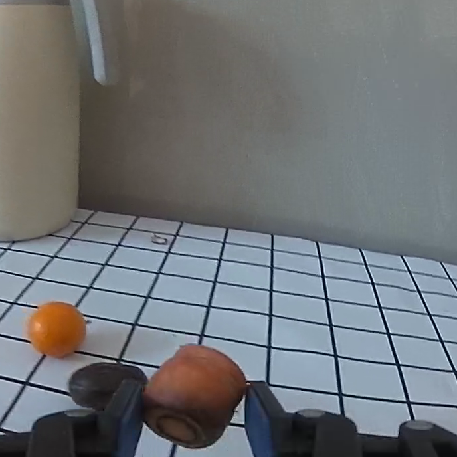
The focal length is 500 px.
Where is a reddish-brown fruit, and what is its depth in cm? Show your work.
Location: (195, 396)
Edges: (168, 440), (216, 350)
Size in the image = √((216 − 168)² + (440 − 350)²) = 102 px
True size ≈ 3.0 cm
Depth = focal length × true size ÷ size in the image = 500 × 3.0 ÷ 102 = 14.7 cm
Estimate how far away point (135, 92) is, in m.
0.49
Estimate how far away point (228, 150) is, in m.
0.51
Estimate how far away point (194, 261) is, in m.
0.45
